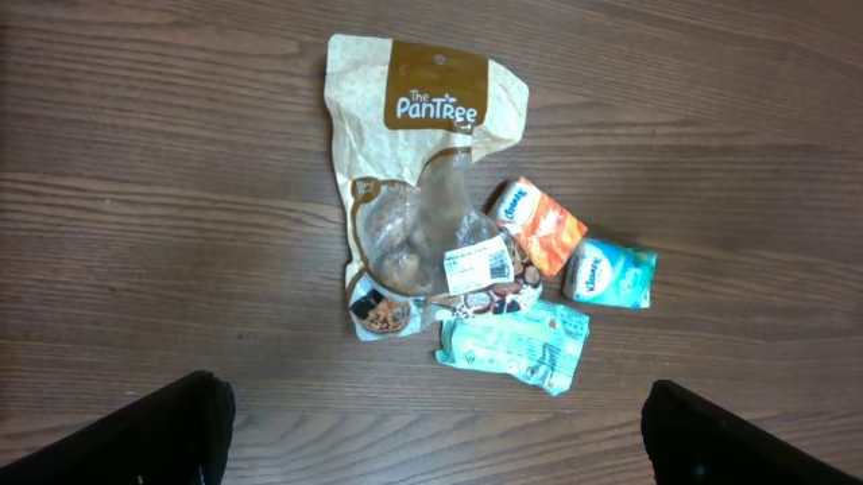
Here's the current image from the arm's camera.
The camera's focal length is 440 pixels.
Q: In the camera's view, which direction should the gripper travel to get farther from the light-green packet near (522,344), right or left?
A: Left
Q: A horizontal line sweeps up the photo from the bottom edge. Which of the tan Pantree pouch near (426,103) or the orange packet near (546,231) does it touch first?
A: The orange packet
